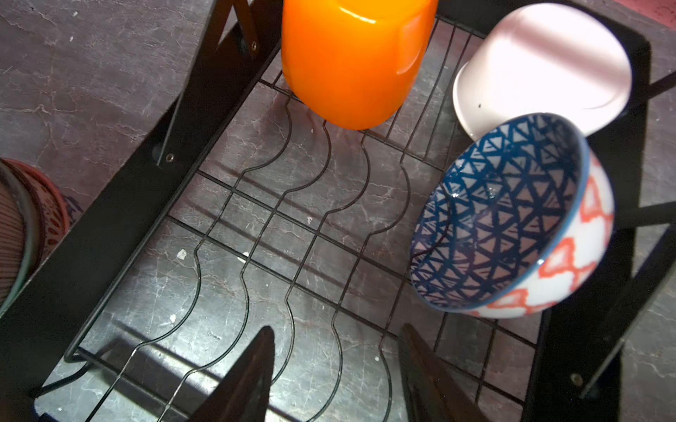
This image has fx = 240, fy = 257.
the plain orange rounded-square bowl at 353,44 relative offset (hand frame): 1.0 centimeters right, 10.5 centimeters up, 9.7 centimeters forward.
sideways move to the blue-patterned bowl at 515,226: 12.5 centimeters right.
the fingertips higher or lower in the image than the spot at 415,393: Higher.
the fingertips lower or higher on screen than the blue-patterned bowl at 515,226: Lower.
